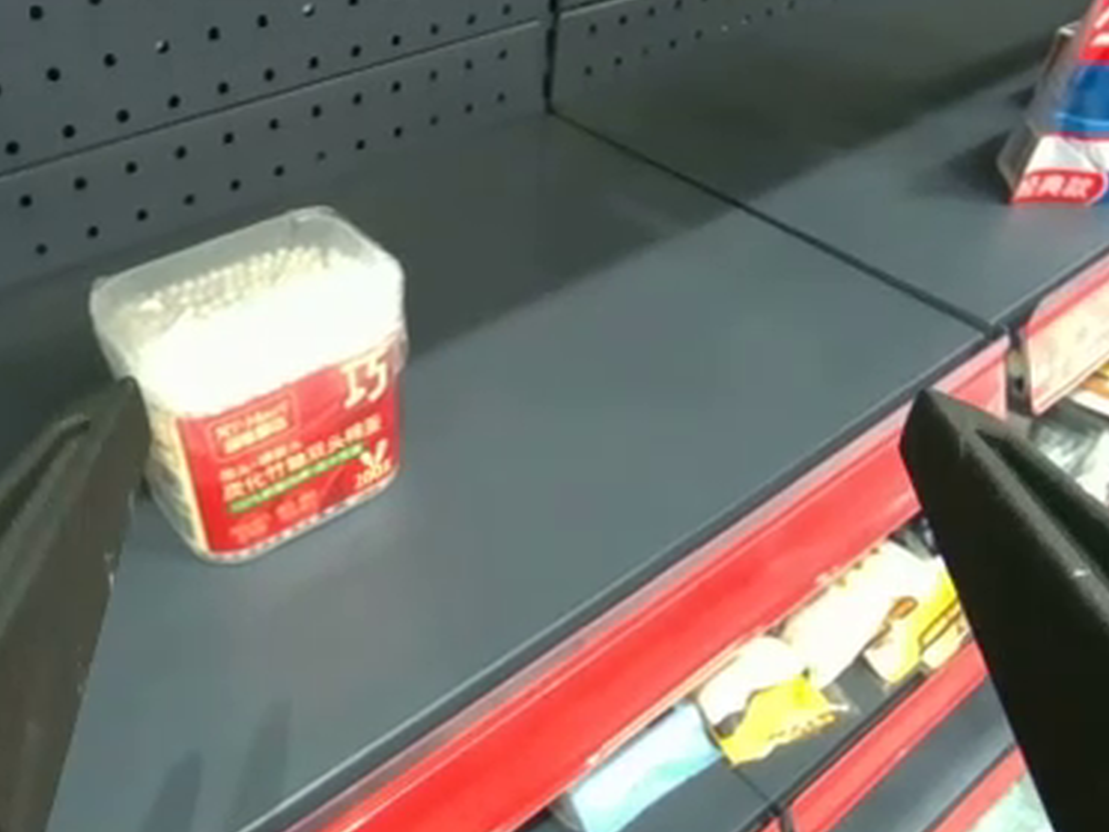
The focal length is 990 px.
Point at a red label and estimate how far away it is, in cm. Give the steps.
Location: (296, 451)
Endpoints: (196, 491), (395, 419)
Size in pixels = √((395 - 196)² + (491 - 419)²) = 212 px
True size ≈ 7.1 cm
Distance = focal length · true size / size in pixels = 990 · 7.1 / 212 = 33.2 cm
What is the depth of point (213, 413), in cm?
29.6
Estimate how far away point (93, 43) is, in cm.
44.6
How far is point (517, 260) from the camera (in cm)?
48.2
